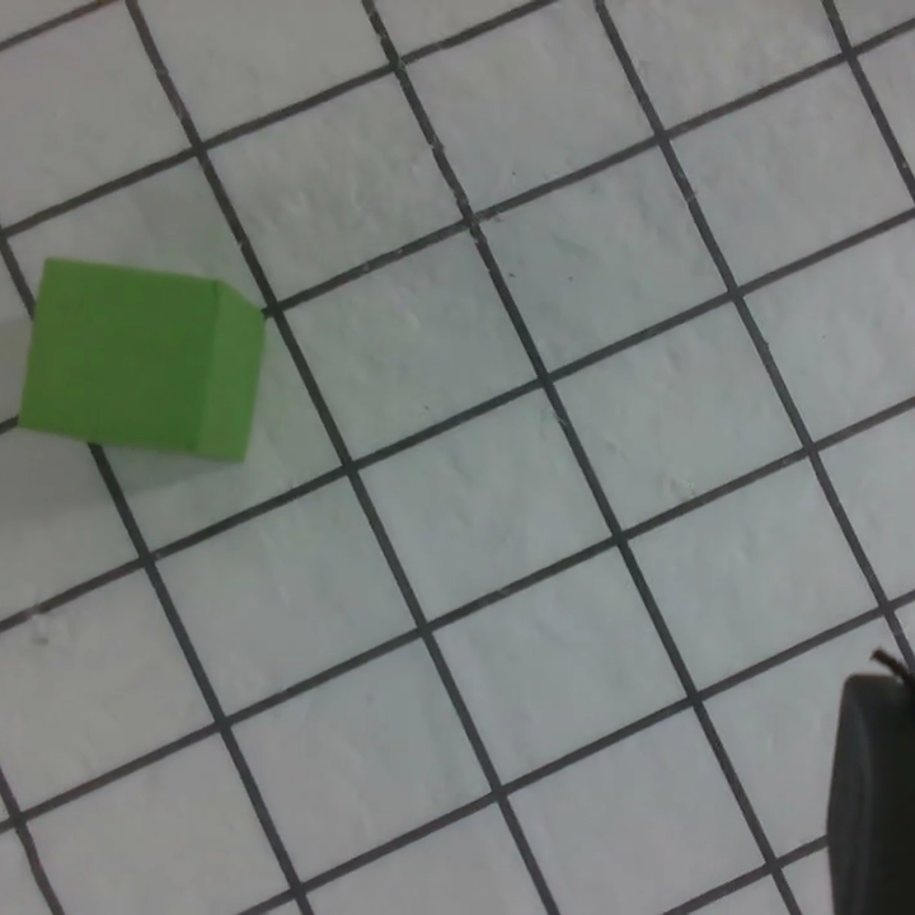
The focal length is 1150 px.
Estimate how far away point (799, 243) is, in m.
0.269
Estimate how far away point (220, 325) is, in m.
0.224
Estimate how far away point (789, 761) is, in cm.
25.4
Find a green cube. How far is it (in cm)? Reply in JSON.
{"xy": [145, 338], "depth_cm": 22.1}
